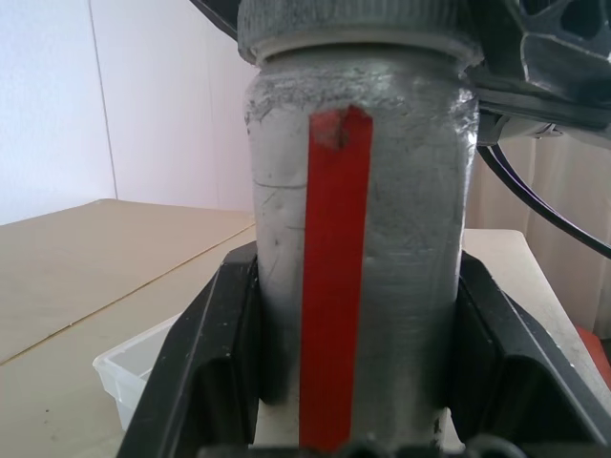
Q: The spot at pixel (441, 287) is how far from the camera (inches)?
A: 2.6 in
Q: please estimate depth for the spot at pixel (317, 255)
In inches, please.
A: 2.4 in
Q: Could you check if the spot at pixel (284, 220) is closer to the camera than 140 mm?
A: yes
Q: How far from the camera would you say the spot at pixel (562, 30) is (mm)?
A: 55 mm
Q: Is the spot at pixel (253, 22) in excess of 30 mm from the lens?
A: yes
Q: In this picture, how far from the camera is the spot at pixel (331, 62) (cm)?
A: 5.7 cm
